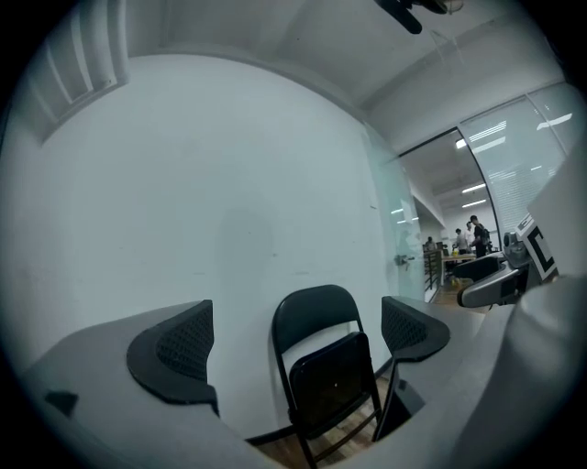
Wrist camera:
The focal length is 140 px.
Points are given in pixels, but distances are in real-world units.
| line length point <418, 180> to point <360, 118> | 2296 mm |
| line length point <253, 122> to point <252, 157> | 248 mm |
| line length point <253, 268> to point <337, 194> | 623 mm |
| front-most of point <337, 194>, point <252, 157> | point <252, 157> |
